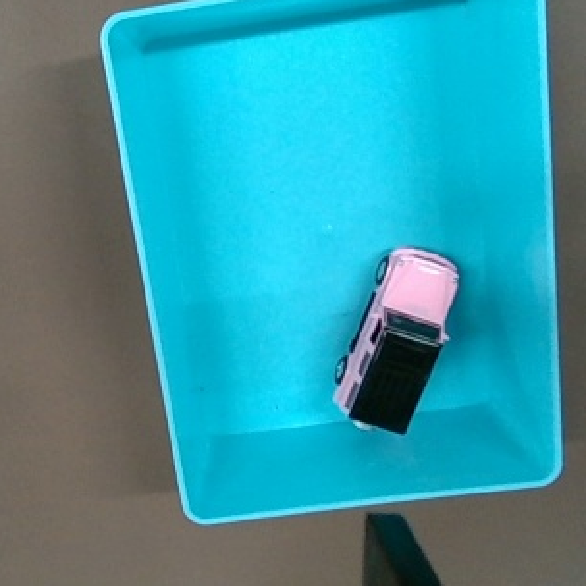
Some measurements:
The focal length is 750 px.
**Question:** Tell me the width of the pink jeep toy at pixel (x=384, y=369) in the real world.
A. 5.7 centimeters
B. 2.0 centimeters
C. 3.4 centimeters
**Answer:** A. 5.7 centimeters

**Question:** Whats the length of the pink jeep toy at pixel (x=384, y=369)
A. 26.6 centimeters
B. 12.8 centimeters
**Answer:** B. 12.8 centimeters

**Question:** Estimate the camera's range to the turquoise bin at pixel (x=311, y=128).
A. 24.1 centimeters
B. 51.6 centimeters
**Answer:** B. 51.6 centimeters

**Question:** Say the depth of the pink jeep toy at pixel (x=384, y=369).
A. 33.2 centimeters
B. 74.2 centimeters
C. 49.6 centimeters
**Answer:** C. 49.6 centimeters

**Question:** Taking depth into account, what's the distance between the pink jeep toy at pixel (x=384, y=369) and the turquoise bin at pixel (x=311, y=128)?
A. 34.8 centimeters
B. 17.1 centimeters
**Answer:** B. 17.1 centimeters

